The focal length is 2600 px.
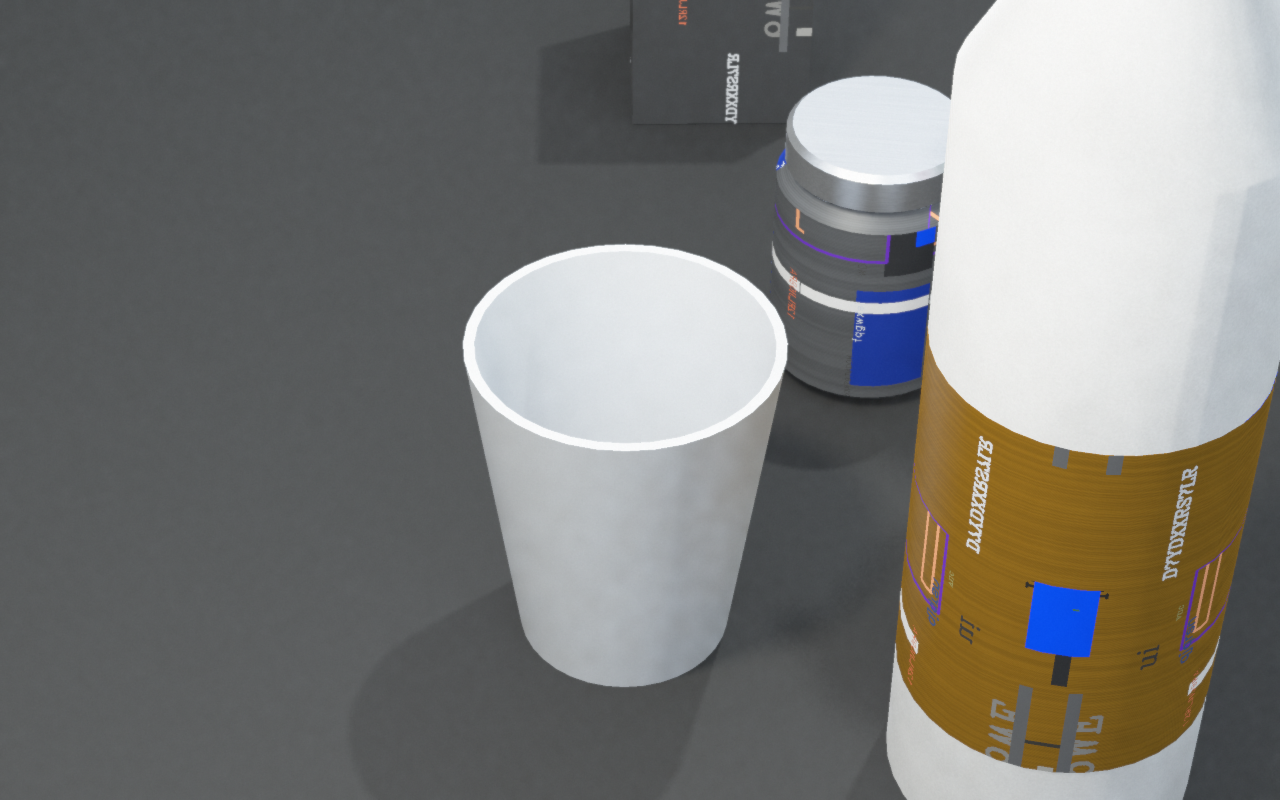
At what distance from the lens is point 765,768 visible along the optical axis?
0.76m

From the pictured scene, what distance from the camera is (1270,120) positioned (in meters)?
0.58

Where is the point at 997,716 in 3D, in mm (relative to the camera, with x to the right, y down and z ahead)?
(96, 85, 695)

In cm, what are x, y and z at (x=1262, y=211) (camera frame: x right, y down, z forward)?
(14.1, -4.3, 58.7)

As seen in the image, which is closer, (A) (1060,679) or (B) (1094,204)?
(B) (1094,204)

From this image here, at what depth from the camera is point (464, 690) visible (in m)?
0.78

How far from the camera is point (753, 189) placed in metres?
0.97

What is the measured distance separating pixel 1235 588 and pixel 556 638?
215 mm

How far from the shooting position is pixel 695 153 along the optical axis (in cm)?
98.8

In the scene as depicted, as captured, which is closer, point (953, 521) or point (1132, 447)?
point (1132, 447)

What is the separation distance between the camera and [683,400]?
78.9 centimetres

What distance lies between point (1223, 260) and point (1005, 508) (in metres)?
0.09

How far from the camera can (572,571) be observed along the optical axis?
2.436ft

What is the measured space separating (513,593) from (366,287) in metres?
0.16

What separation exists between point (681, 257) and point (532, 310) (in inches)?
1.83

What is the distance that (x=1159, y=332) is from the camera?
1.975 ft
